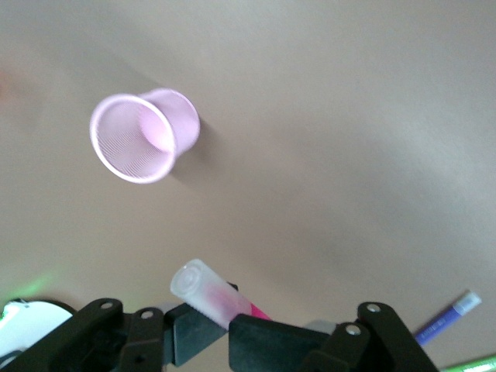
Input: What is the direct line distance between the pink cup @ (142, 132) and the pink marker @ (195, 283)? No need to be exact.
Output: around 32cm
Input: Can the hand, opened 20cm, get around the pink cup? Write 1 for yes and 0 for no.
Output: 1
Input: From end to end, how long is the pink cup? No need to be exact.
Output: around 12cm
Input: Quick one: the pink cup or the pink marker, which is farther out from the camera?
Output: the pink cup
